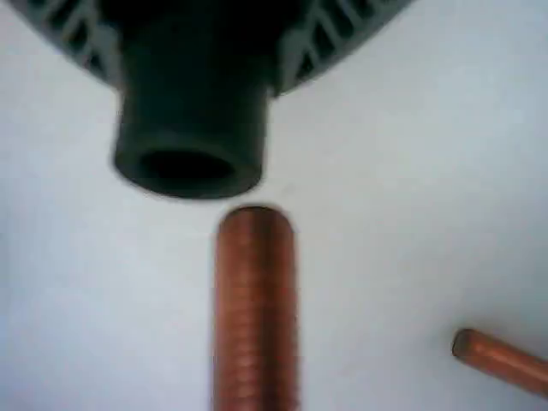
<question>Range to point (312, 346)?</question>
<answer>18.7 cm</answer>
<question>From where this photo was taken, how far away is point (110, 340)?</question>
<answer>18.2 cm</answer>
<question>For this image, determine the depth of point (2, 344).</question>
<answer>17.6 cm</answer>
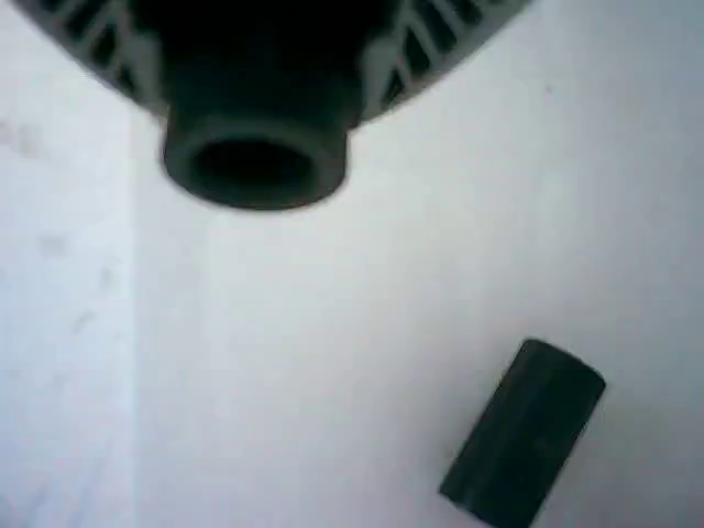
<question>Range to point (536, 267)?</question>
<answer>23.0 cm</answer>
<question>From where this photo was taken, how far away is point (663, 172)?</question>
<answer>22.4 cm</answer>
<question>For this image, determine the depth of point (13, 395).</question>
<answer>23.7 cm</answer>
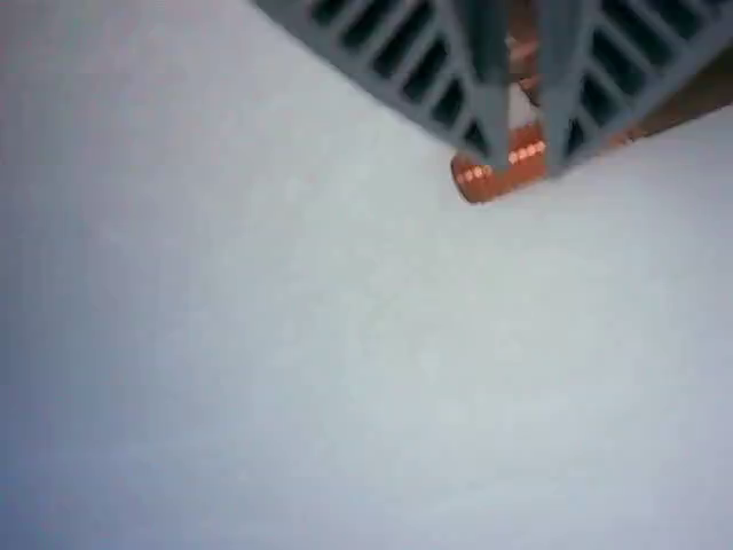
<question>Range to point (714, 532)?</question>
<answer>14.5 cm</answer>
<question>From where this photo was taken, how far away is point (722, 505)?</question>
<answer>14.8 cm</answer>
<question>For this image, determine the depth of point (588, 523).</question>
<answer>14.9 cm</answer>
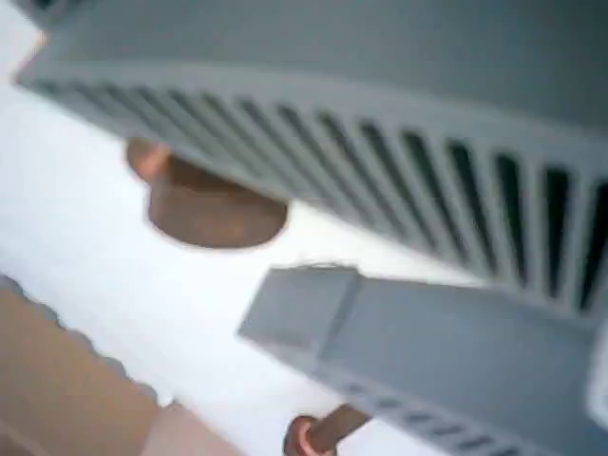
<question>Range to point (106, 414)?</question>
<answer>17.2 cm</answer>
<question>From where this photo was taken, how far away is point (81, 366)?</question>
<answer>18.0 cm</answer>
<question>For this image, determine the depth of point (49, 374).</question>
<answer>17.2 cm</answer>
